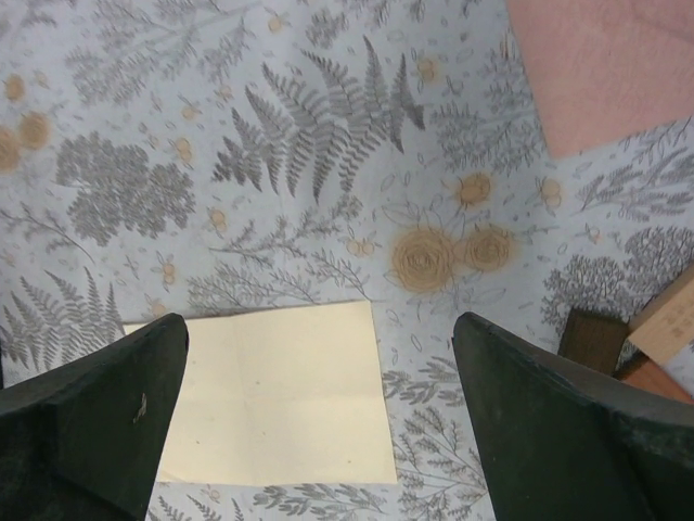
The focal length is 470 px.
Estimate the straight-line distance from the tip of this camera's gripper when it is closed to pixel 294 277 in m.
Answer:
0.194

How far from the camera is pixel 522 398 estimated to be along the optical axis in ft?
0.329

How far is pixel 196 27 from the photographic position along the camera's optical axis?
1.081ft

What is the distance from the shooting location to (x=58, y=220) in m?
0.381

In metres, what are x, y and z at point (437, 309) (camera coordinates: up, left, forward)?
(-0.033, -0.061, 0.321)

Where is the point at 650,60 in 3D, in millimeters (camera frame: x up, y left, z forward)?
(113, -170, 272)

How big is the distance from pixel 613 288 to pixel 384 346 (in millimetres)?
149

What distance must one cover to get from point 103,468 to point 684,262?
0.316 metres

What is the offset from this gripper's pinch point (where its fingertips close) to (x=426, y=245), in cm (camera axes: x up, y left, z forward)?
(3.0, -6.1, 16.7)

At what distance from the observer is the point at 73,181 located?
0.372 meters

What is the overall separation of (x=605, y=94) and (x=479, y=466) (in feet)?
0.826

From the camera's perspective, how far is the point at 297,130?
1.063ft

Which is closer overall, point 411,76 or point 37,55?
point 411,76

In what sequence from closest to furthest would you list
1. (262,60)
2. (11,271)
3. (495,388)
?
(495,388)
(262,60)
(11,271)

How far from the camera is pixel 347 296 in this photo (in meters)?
0.333

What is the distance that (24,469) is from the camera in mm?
67

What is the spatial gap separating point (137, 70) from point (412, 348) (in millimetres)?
289

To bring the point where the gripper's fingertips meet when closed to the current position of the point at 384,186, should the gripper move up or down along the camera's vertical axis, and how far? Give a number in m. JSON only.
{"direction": "up", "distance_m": 0.070}

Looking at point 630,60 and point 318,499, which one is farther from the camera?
point 318,499

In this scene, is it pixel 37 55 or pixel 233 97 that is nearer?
pixel 233 97

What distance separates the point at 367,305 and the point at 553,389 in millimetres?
245

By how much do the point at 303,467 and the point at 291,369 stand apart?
0.080 metres

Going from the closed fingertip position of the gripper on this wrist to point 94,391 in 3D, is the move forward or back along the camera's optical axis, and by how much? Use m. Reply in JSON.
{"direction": "back", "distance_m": 0.061}

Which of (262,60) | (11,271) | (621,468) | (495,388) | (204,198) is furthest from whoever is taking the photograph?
(11,271)

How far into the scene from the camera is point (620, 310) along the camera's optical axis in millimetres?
295

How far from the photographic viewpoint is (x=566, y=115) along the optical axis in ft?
0.935

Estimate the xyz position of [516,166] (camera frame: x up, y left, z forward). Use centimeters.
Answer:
(5.8, -10.5, 29.7)
